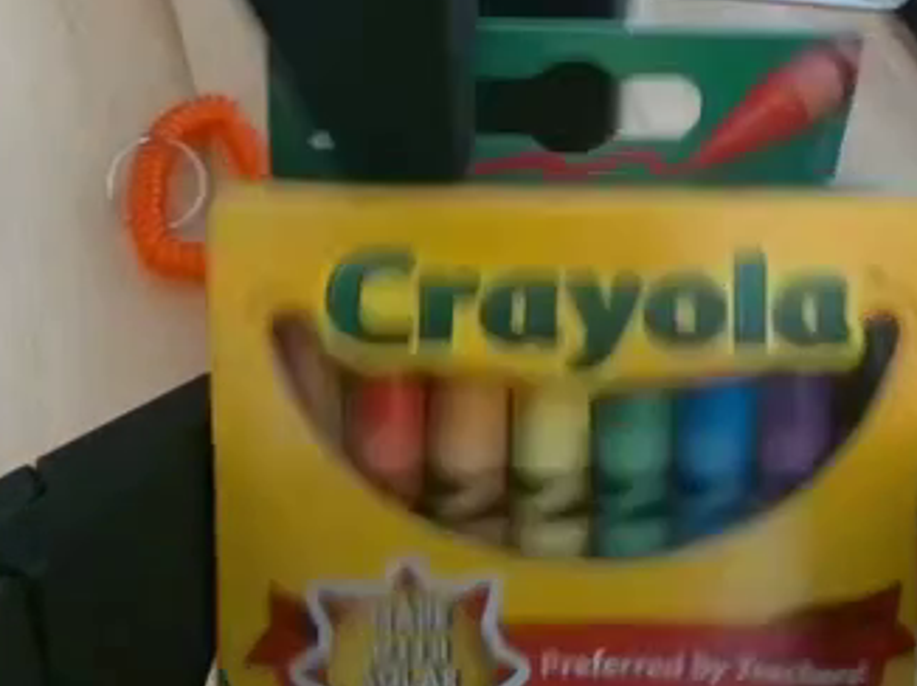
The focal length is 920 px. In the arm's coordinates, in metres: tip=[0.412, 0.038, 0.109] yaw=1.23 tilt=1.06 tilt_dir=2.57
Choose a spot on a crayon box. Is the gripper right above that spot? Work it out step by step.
Crayon box: pixel (569, 439)
Going straight down, the gripper lands at: (578, 390)
Error right in the picture: about -0.011 m
Error up in the picture: about -0.017 m
Picture right, in the arm's axes = (cos(yaw), sin(yaw)) = (cos(1.23), sin(1.23)) = (0.334, 0.942)
Picture up, in the arm's axes = (-sin(yaw), cos(yaw)) = (-0.942, 0.334)
Move = error right * picture right + error up * picture up = -0.011 * (0.334, 0.942) + (-0.017) * (-0.942, 0.334) = (0.012, -0.016) m
New position = tip + move = (0.412, 0.038) + (0.012, -0.016) = (0.424, 0.022) m
Distance to move = sqrt(0.012^2 + (-0.016)^2) = 0.02000 m
Lined up (within 0.02 m)? 0.02000 >= 0.02, so no
